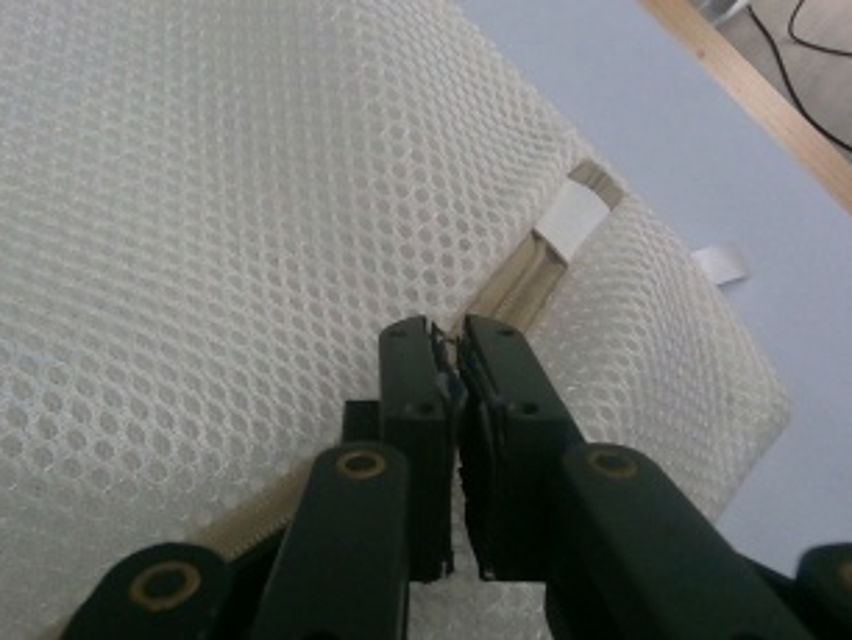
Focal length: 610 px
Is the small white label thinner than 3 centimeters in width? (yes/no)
Yes.
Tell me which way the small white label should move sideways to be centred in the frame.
Left.
